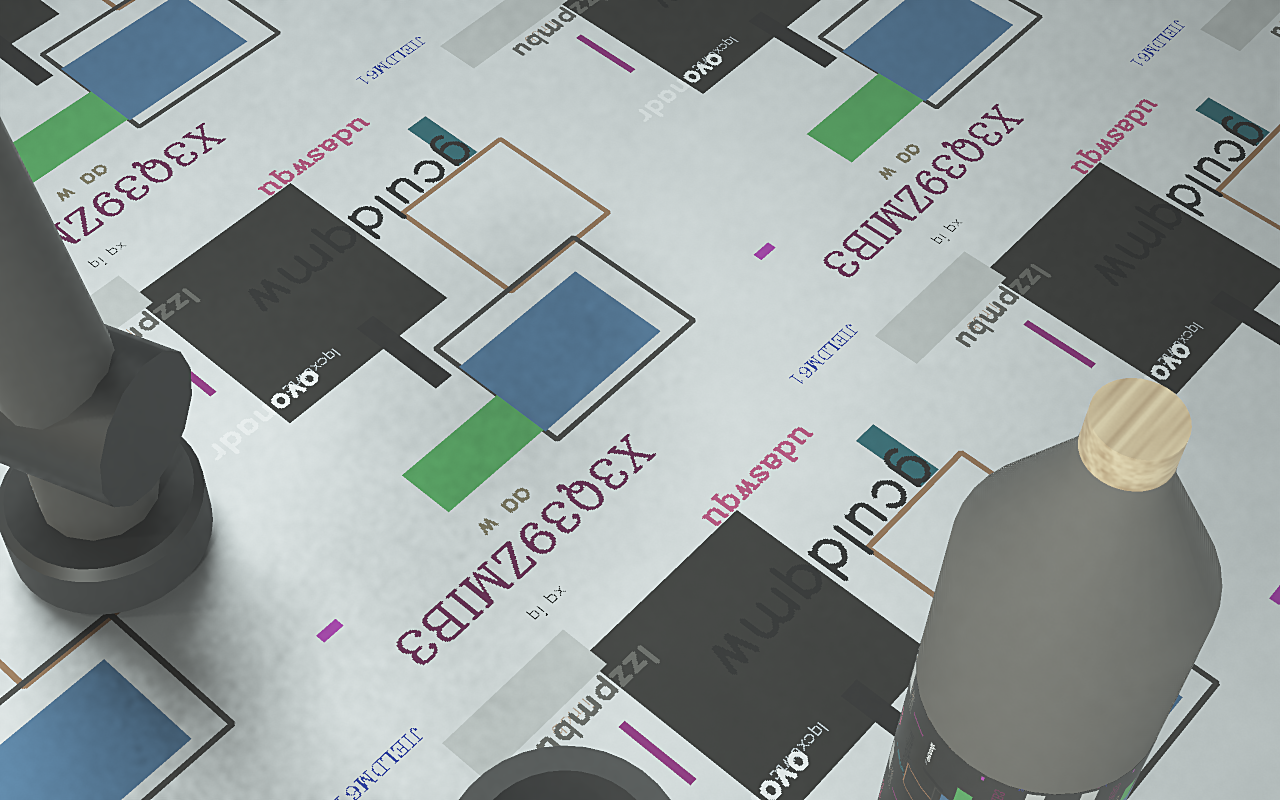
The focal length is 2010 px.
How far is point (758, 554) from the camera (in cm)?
92.6
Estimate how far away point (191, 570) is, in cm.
90.6
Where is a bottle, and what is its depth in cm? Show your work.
Pixel: (1062, 616)
Edges: (941, 569), (1204, 642)
Apparent size = √((1204 - 941)² + (642 - 569)²) = 273 px
Real size ≈ 8.5 cm
Depth = focal length × real size / apparent size = 2010 × 8.5 / 273 = 62.6 cm
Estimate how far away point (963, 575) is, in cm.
64.2
